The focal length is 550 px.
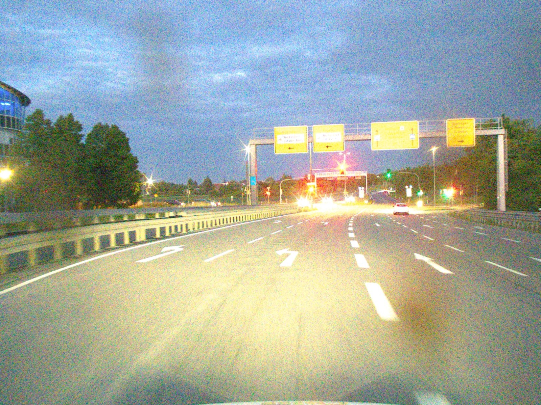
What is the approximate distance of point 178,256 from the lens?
599 inches

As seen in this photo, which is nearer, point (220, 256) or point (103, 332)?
point (103, 332)

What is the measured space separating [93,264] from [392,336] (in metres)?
8.77

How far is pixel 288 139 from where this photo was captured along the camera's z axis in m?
48.7

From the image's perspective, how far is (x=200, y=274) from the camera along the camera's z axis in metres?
11.6

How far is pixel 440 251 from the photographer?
19.1 m

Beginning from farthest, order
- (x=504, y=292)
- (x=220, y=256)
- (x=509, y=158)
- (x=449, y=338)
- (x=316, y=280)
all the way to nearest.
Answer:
1. (x=509, y=158)
2. (x=220, y=256)
3. (x=316, y=280)
4. (x=504, y=292)
5. (x=449, y=338)

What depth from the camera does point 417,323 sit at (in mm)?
7124

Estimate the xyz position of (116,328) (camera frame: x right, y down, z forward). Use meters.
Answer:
(-1.89, 1.48, 6.72)

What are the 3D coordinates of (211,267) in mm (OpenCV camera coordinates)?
(-1385, 1475, 12906)

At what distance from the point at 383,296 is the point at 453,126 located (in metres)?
40.4

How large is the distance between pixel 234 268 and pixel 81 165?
60481mm

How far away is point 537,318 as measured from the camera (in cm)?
771

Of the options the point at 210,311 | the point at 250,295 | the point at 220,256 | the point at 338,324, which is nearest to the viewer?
the point at 338,324

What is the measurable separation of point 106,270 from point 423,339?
312 inches

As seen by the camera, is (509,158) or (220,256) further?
(509,158)

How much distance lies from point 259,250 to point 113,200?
195ft

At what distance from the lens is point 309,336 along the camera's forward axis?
638cm

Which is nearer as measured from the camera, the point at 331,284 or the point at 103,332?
the point at 103,332

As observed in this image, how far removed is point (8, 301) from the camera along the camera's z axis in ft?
28.4

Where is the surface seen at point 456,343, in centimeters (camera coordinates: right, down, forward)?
(210, 153, 618)

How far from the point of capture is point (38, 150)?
56.5 m

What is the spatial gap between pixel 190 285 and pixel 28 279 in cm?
332
